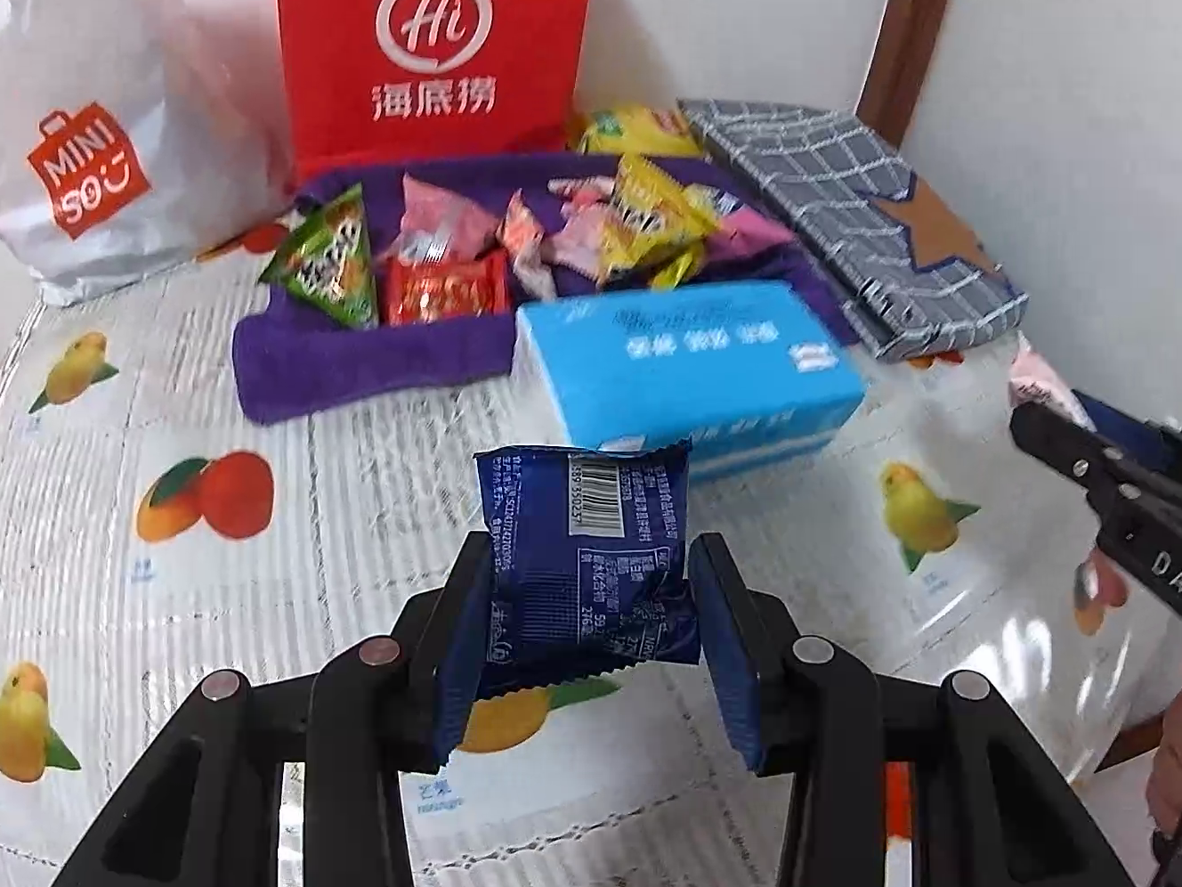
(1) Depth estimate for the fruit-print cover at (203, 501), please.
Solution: 21.3 centimetres from the camera.
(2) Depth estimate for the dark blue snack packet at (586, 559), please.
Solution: 10.5 centimetres from the camera.
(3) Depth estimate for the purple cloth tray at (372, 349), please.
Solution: 24.6 centimetres from the camera.
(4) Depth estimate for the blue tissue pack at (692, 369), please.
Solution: 23.1 centimetres from the camera.
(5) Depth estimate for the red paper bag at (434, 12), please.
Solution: 30.1 centimetres from the camera.
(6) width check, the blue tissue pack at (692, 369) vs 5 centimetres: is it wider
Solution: yep
